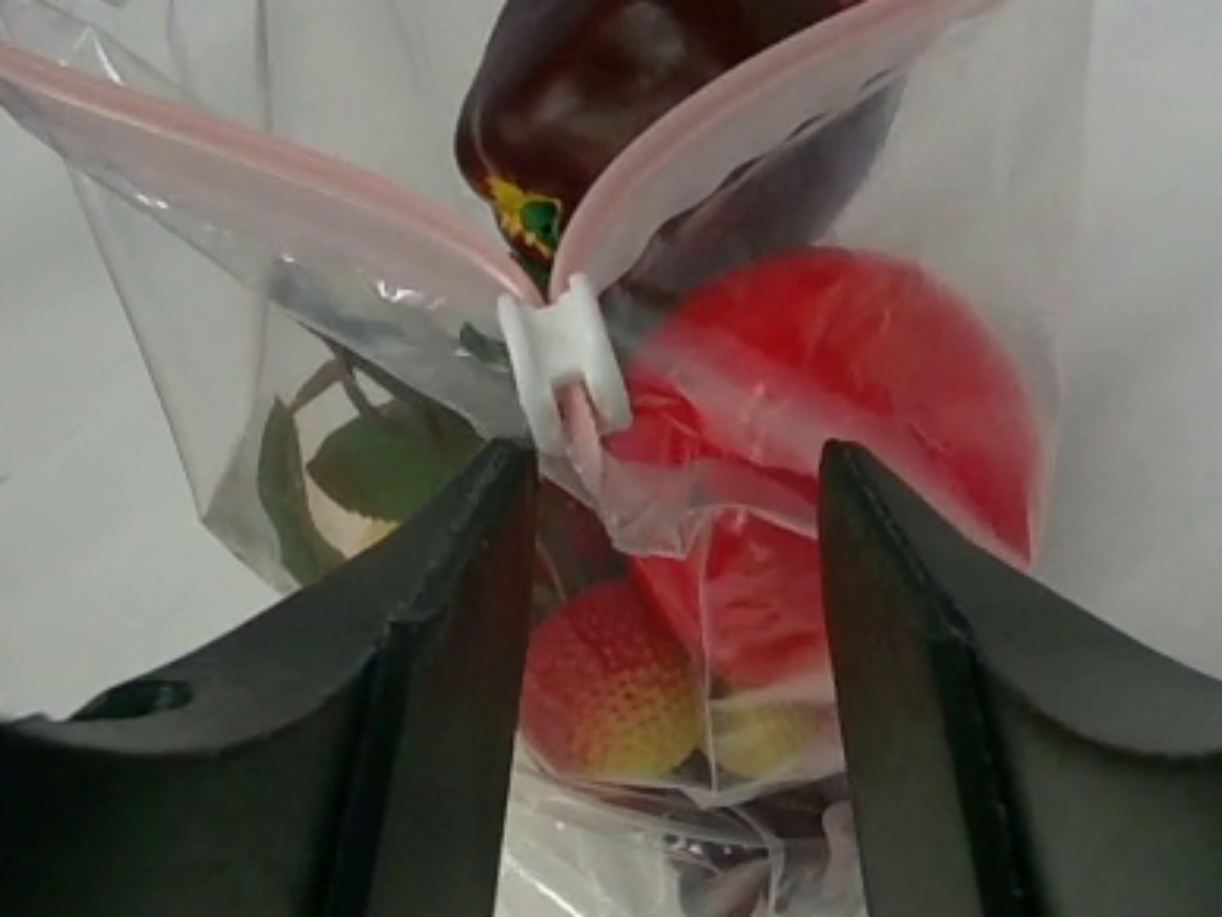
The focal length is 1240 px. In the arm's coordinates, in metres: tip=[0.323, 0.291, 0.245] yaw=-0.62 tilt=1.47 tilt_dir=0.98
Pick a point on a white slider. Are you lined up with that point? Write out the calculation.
White slider: pixel (555, 367)
Going straight down, the gripper lands at: (748, 617)
Gap right in the image: about -0.007 m
Gap up in the image: about 0.001 m
Image right, in the arm's axes = (cos(yaw), sin(yaw)) = (cos(-0.62), sin(-0.62)) = (0.814, -0.581)
Image up, in the arm's axes = (-sin(yaw), cos(yaw)) = (0.581, 0.814)
Move = gap right * image right + gap up * image up = -0.007 * (0.814, -0.581) + 0.001 * (0.581, 0.814) = (-0.005, 0.005) m
New position = tip + move = (0.323, 0.291) + (-0.005, 0.005) = (0.318, 0.296) m
Distance to move = sqrt((-0.005)^2 + 0.005^2) = 0.007 m
Lined up (within 0.02 m)? 0.007 < 0.02, so yes
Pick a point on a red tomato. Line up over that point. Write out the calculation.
Red tomato: pixel (880, 373)
Going straight down, the gripper lands at: (748, 617)
Gap right in the image: about 0.024 m
Gap up in the image: about 0.035 m
Image right, in the arm's axes = (cos(yaw), sin(yaw)) = (cos(-0.62), sin(-0.62)) = (0.814, -0.581)
Image up, in the arm's axes = (-sin(yaw), cos(yaw)) = (0.581, 0.814)
Move = gap right * image right + gap up * image up = 0.024 * (0.814, -0.581) + 0.035 * (0.581, 0.814) = (0.040, 0.015) m
New position = tip + move = (0.323, 0.291) + (0.040, 0.015) = (0.363, 0.306) m
Distance to move = sqrt(0.040^2 + 0.015^2) = 0.043 m
Already lined up (within 0.02 m)? 0.043 >= 0.02, so no
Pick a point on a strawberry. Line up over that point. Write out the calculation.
Strawberry: pixel (615, 685)
Going straight down, the gripper lands at: (748, 617)
Gap right in the image: about -0.029 m
Gap up in the image: about -0.001 m
Image right, in the arm's axes = (cos(yaw), sin(yaw)) = (cos(-0.62), sin(-0.62)) = (0.814, -0.581)
Image up, in the arm's axes = (-sin(yaw), cos(yaw)) = (0.581, 0.814)
Move = gap right * image right + gap up * image up = -0.029 * (0.814, -0.581) + (-0.001) * (0.581, 0.814) = (-0.024, 0.016) m
New position = tip + move = (0.323, 0.291) + (-0.024, 0.016) = (0.299, 0.307) m
Distance to move = sqrt((-0.024)^2 + 0.016^2) = 0.029 m
Already lined up (within 0.02 m)? 0.029 >= 0.02, so no
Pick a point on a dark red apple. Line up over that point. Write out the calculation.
Dark red apple: pixel (659, 48)
Going straight down, the gripper lands at: (748, 617)
Gap right in the image: about -0.004 m
Gap up in the image: about 0.077 m
Image right, in the arm's axes = (cos(yaw), sin(yaw)) = (cos(-0.62), sin(-0.62)) = (0.814, -0.581)
Image up, in the arm's axes = (-sin(yaw), cos(yaw)) = (0.581, 0.814)
Move = gap right * image right + gap up * image up = -0.004 * (0.814, -0.581) + 0.077 * (0.581, 0.814) = (0.041, 0.065) m
New position = tip + move = (0.323, 0.291) + (0.041, 0.065) = (0.364, 0.356) m
Distance to move = sqrt(0.041^2 + 0.065^2) = 0.077 m
Already lined up (within 0.02 m)? 0.077 >= 0.02, so no
